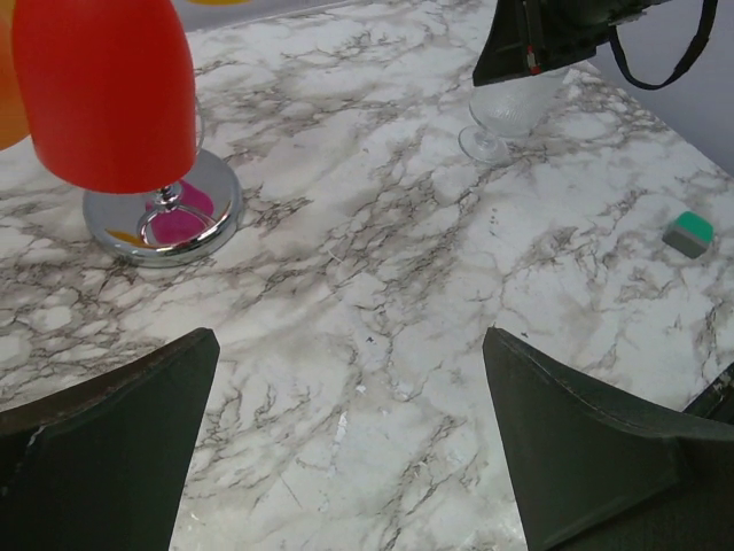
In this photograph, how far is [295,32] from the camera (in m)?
0.643

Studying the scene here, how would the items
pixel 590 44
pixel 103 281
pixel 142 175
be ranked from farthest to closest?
pixel 103 281 > pixel 590 44 > pixel 142 175

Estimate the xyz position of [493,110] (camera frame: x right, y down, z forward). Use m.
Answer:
(0.133, -0.184, 0.484)

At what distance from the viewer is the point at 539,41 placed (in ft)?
1.021

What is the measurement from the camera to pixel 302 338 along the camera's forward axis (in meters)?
0.400

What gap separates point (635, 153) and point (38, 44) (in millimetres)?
675

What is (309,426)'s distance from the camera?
1.186ft

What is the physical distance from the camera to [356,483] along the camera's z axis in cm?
34.5

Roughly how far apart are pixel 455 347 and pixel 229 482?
222mm

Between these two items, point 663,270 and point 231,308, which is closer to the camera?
point 231,308

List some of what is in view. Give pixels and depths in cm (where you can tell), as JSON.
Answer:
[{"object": "small green eraser", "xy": [689, 233], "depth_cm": 52.2}, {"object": "clear wine glass", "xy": [505, 109]}]

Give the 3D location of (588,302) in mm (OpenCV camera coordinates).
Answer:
(230, 23, 472)

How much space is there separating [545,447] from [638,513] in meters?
0.033

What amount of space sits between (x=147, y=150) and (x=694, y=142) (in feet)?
2.522

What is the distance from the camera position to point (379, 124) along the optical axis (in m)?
0.565

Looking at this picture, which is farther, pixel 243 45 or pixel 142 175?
pixel 243 45

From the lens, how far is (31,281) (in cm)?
38.7

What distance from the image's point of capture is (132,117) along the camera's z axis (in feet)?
0.698
